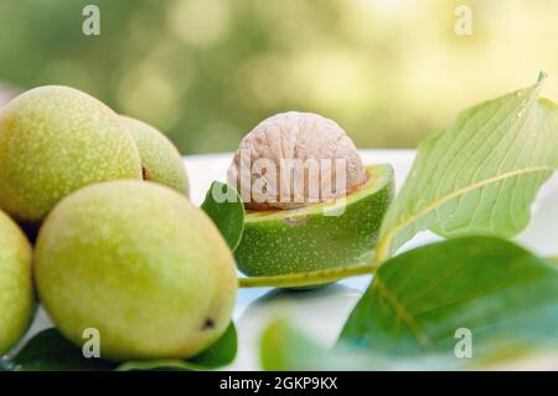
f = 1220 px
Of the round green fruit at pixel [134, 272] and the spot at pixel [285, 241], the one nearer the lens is the round green fruit at pixel [134, 272].
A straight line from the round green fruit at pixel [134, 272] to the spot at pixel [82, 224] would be 1.9 centimetres long.
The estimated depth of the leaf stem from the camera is 32.0 centimetres.
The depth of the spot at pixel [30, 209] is 32.0 centimetres.
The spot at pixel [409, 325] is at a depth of 28.8 centimetres.
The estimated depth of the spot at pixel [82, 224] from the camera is 29.1 centimetres.
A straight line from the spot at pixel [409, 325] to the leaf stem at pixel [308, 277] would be 4.1 centimetres long.
